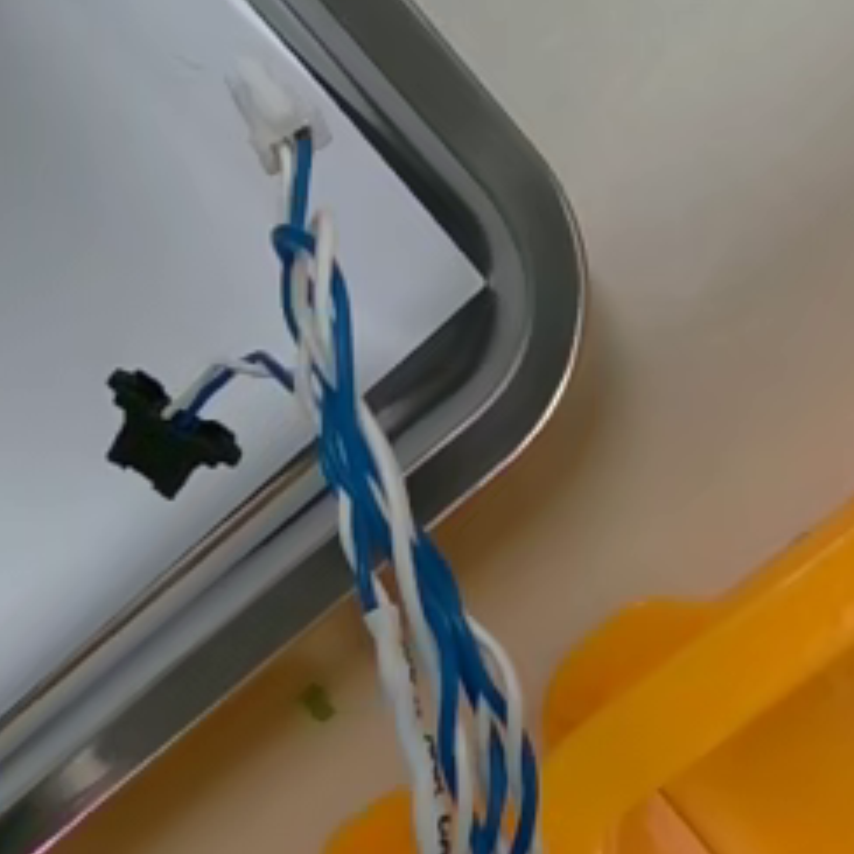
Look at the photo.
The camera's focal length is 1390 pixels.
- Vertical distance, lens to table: 0.279 m
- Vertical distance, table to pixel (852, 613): 0.067 m
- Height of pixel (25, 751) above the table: 0.017 m
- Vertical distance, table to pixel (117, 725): 0.030 m
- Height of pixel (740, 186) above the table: 0.000 m
